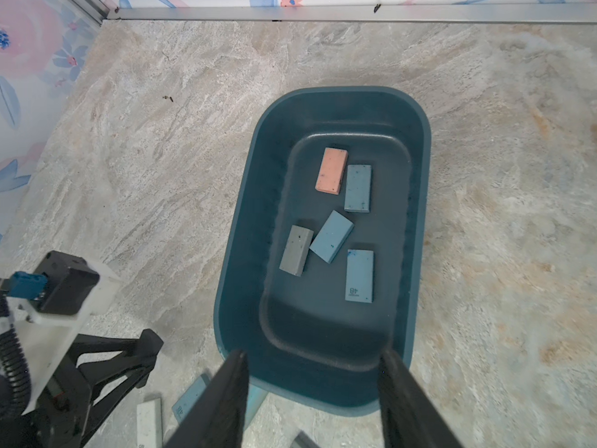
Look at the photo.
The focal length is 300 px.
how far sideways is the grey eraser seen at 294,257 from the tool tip Left: 2.3 centimeters.
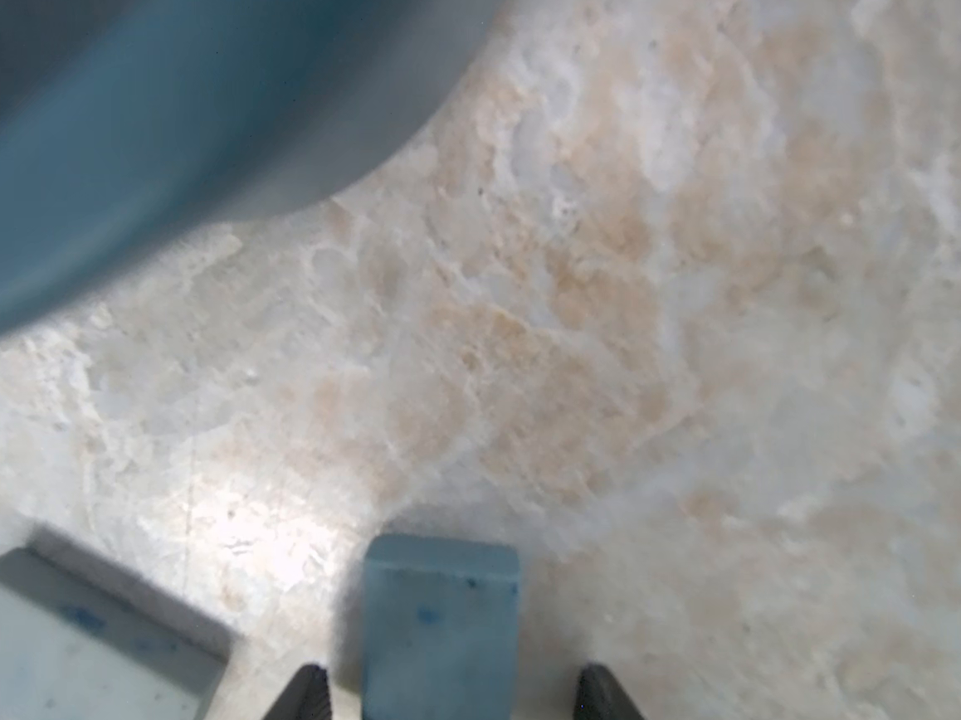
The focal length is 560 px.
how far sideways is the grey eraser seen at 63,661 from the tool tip Left: 6.9 centimeters.
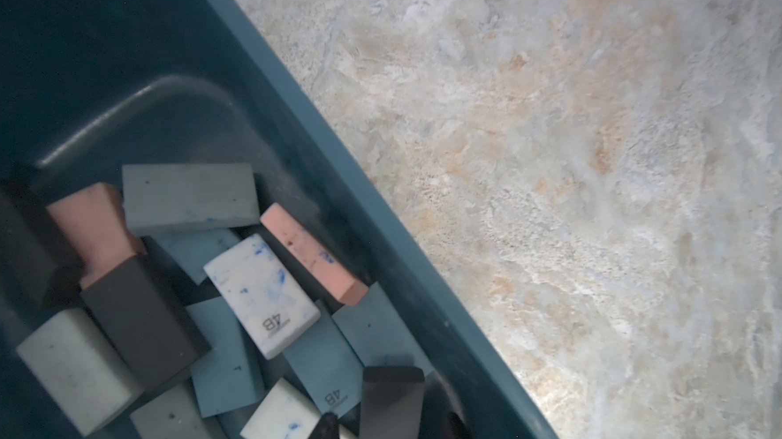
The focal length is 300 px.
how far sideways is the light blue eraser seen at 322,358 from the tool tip Left: 2.9 centimeters.
